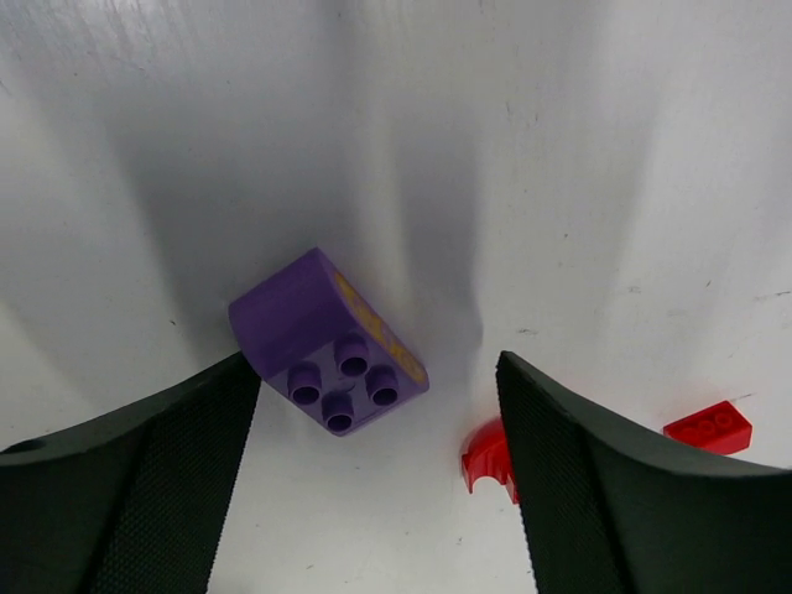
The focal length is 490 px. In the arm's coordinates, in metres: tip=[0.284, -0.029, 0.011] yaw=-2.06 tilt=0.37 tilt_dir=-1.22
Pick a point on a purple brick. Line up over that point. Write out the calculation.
Purple brick: at (312, 337)
Going straight down, the gripper lands at: (374, 357)
Error right in the image ≈ -0.018 m
Error up in the image ≈ 0.022 m
Image right, in the arm's axes = (cos(yaw), sin(yaw)) = (cos(-2.06), sin(-2.06)) = (-0.470, -0.883)
Image up, in the arm's axes = (-sin(yaw), cos(yaw)) = (0.883, -0.470)
Move = error right × image right + error up × image up = -0.018 × (-0.470, -0.883) + 0.022 × (0.883, -0.470) = (0.028, 0.006) m
Target = tip + move = (0.284, -0.029) + (0.028, 0.006) = (0.312, -0.023) m
Length of the move = √(0.028² + 0.006²) = 0.029 m
Lined up to begin with (within 0.02 m)? 0.029 ≥ 0.02, so no
